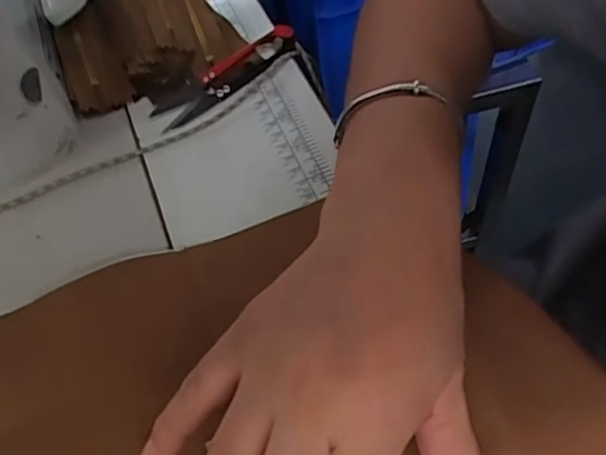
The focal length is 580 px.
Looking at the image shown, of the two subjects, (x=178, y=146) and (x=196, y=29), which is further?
(x=196, y=29)

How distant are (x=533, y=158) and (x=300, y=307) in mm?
690

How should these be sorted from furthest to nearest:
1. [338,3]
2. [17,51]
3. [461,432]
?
[338,3] → [17,51] → [461,432]

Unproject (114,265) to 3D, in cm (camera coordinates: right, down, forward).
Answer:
(-9.3, 1.9, 28.9)

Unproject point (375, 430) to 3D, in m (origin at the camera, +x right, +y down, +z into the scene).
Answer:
(0.023, 0.064, 0.184)

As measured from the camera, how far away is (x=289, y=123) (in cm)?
35.0

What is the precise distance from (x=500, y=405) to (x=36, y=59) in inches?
11.31

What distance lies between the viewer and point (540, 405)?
0.245 meters

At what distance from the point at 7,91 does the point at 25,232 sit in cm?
7.5

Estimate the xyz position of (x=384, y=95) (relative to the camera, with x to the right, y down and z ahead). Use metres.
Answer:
(0.038, -0.061, 0.271)

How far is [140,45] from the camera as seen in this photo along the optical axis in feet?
1.221

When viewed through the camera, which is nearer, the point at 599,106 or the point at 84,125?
the point at 84,125

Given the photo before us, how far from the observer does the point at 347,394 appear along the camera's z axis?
0.188m

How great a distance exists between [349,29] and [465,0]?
26.7 centimetres

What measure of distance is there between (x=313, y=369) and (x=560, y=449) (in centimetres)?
11.3

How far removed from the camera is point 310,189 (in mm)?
320

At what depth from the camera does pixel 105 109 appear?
0.361 meters

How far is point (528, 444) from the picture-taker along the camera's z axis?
0.233 metres

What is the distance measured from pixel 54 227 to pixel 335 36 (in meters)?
0.372

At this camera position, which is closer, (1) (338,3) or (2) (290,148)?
(2) (290,148)

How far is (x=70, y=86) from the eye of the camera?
358 mm

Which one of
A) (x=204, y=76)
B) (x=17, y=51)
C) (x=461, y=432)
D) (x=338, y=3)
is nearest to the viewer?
(x=461, y=432)

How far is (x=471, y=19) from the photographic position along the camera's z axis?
0.341 metres
